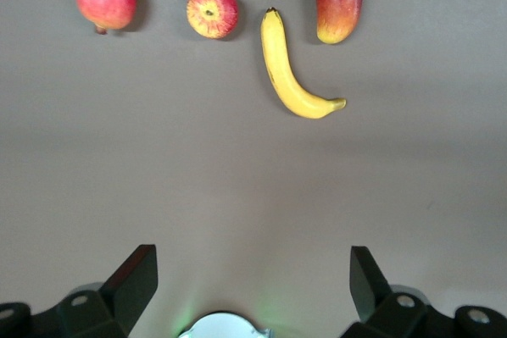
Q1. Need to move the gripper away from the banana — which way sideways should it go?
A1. Left.

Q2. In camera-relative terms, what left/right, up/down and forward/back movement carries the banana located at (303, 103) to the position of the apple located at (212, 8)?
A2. Left: 131mm / up: 125mm / back: 63mm.

